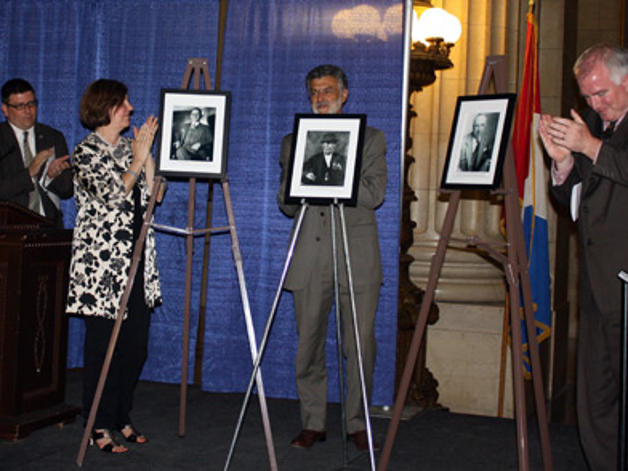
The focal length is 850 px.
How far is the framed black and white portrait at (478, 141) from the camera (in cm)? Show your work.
Endpoints: (487, 94), (469, 189)
Physical size ~ 37.3 cm
Size in the image = sqrt((487 - 469)**2 + (189 - 94)**2) = 97 px
Distance = focal length * physical size / size in the image = 850 * 37.3 / 97 = 326.9 cm
